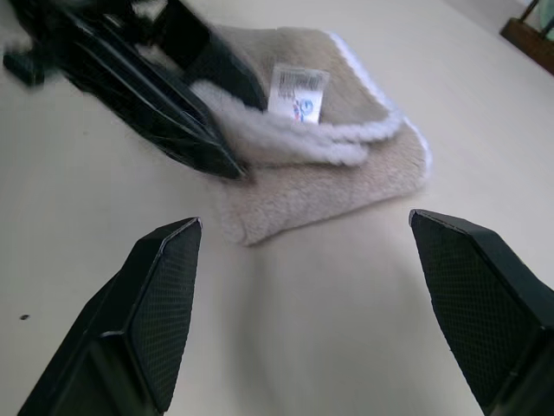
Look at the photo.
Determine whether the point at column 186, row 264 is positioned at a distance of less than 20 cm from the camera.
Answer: Yes.
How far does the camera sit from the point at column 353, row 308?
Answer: 14.7 cm.
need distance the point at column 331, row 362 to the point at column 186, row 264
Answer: 7.9 cm.
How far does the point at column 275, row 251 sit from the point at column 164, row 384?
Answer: 9.3 cm.
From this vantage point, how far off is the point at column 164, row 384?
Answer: 6.9 cm.
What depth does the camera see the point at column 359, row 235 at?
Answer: 16.9 cm.
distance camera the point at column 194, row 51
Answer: 16.3 cm.
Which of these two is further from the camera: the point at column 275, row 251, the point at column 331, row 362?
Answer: The point at column 275, row 251.
